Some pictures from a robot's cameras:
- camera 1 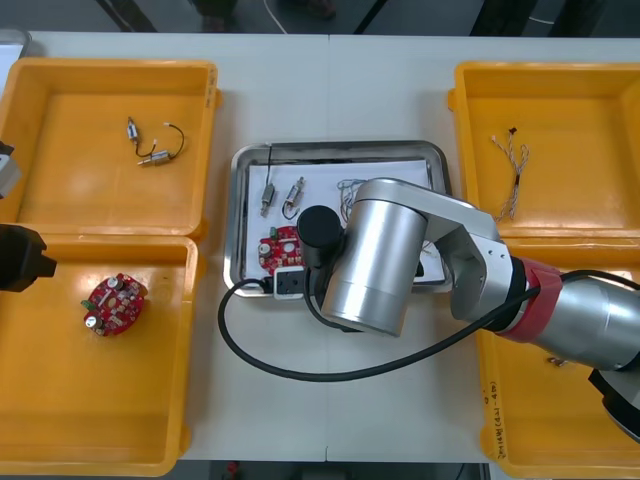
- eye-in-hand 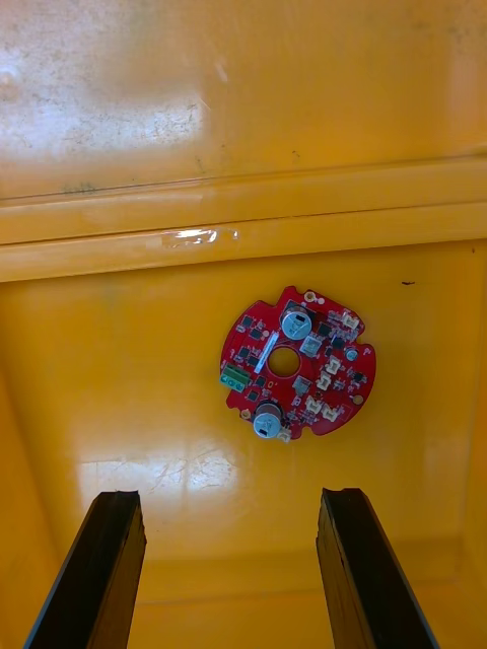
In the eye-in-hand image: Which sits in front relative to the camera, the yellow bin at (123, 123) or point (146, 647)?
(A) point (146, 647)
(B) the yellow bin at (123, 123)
B
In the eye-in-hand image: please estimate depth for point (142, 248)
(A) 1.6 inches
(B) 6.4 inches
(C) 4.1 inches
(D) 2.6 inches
B
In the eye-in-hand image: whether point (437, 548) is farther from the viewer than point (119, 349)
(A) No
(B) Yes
B
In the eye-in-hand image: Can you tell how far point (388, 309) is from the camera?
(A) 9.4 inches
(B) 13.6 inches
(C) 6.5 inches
A
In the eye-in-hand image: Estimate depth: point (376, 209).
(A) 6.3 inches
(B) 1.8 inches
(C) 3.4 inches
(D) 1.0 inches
A
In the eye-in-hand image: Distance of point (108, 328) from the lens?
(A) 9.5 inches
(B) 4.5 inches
A
